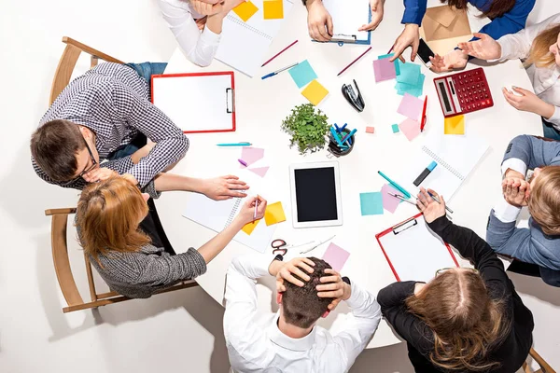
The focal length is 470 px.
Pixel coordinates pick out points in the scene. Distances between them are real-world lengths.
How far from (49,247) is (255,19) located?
5.29ft

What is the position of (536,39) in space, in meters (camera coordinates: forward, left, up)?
(1.88, -1.02, 0.59)

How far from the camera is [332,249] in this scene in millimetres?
1758

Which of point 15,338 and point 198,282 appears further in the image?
point 15,338

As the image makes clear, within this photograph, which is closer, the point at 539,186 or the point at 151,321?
the point at 539,186

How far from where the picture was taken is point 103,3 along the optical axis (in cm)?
264

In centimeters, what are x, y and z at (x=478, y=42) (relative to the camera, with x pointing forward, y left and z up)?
(181, -76, 55)

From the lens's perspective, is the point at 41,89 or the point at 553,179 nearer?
the point at 553,179

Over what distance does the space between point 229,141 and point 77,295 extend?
0.81 m

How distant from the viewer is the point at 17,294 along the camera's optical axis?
244 centimetres

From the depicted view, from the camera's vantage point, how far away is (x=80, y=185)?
179 centimetres

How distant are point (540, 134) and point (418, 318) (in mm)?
866

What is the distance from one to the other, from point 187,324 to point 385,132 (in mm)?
1430

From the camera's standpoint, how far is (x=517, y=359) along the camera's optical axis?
166 cm

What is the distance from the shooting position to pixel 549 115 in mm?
1846

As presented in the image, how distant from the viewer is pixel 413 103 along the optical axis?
1831 mm

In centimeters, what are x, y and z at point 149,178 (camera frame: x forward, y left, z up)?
(175, 48, 3)

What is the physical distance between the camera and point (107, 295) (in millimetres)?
1913

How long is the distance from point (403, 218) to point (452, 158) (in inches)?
11.9

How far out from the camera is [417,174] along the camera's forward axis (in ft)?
5.91

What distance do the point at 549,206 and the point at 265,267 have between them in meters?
0.99
